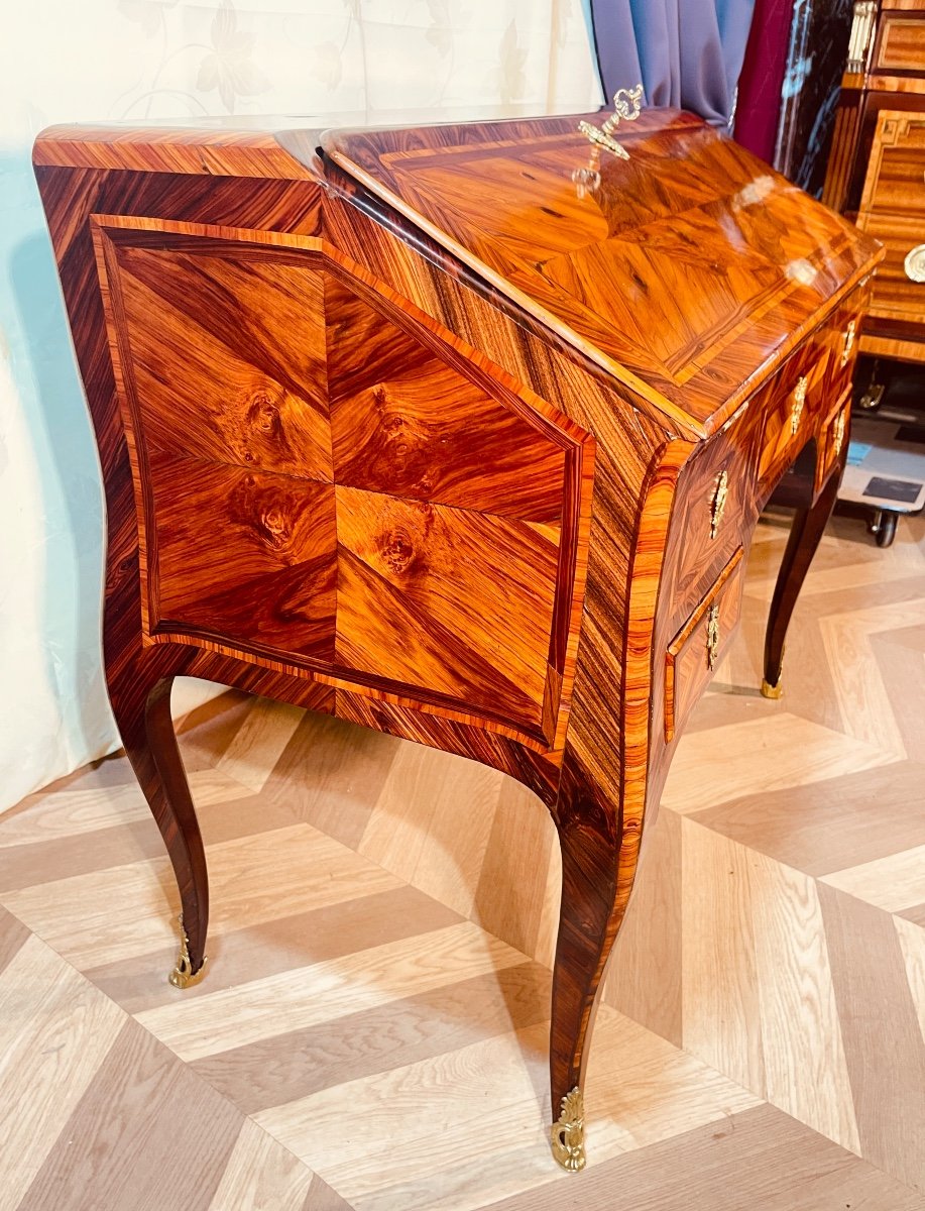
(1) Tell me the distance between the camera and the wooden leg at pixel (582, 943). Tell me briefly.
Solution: Roughly 1.44 metres.
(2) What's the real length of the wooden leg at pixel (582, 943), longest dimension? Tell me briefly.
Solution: It comes to about 0.40 metres.
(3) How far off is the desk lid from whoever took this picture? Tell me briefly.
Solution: 1.50 metres or so.
